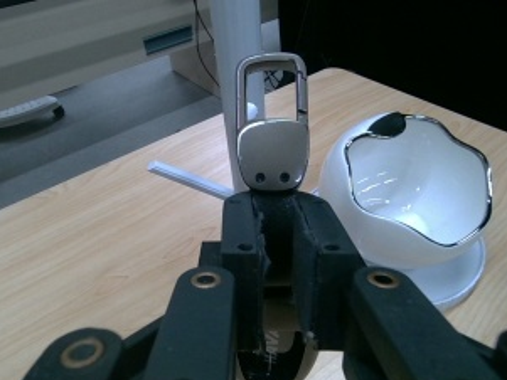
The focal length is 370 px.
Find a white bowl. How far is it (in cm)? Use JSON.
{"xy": [405, 184], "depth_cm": 34.7}
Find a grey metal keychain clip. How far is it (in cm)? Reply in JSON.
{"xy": [273, 138], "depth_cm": 10.5}
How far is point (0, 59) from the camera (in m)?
1.156
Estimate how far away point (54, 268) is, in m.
0.361
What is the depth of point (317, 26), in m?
1.217
